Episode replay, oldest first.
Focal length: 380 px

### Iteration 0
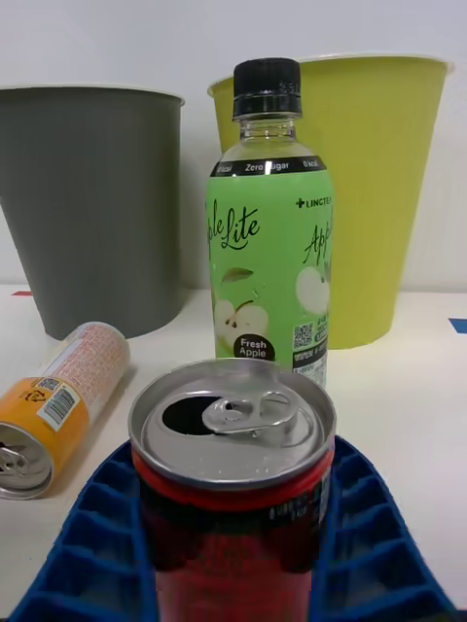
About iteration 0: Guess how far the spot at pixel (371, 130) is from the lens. ~10.6 inches

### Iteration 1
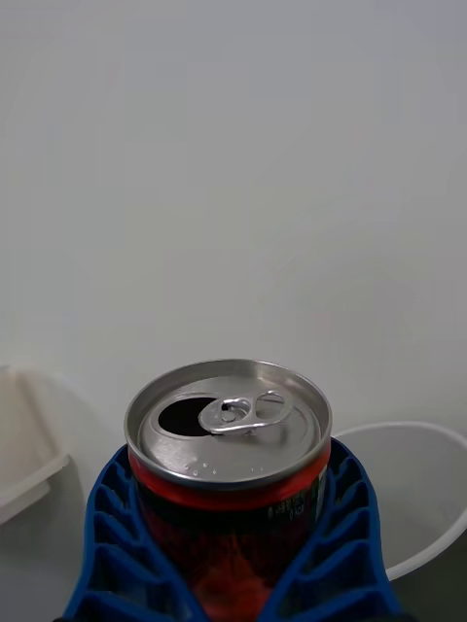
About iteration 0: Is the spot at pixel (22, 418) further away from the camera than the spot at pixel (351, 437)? No
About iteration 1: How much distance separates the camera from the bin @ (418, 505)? ~13.0 inches
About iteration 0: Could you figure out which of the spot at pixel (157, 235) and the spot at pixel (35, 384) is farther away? The spot at pixel (157, 235)
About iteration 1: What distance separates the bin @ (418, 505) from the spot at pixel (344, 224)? ~10.3 inches
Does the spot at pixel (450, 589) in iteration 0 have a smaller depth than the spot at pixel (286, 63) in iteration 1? Yes
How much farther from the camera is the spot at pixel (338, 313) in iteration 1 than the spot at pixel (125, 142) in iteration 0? 2.6 inches
